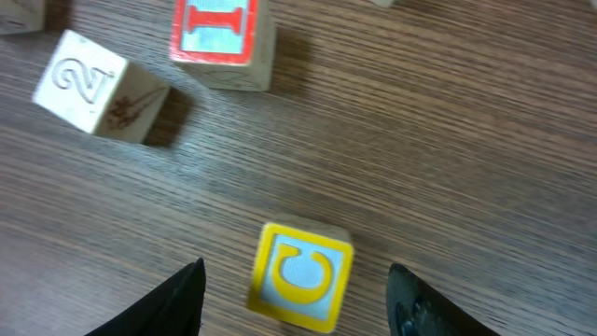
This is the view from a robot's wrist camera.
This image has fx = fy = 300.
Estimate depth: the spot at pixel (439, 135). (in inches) ~4.8 inches.
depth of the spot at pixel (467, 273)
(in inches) ~4.6 inches.
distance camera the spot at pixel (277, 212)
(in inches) ~5.0 inches.
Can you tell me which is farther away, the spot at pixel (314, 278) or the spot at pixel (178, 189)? The spot at pixel (178, 189).
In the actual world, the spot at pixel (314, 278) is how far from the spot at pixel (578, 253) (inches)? ~4.1 inches.
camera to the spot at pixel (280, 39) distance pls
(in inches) ~5.1 inches.
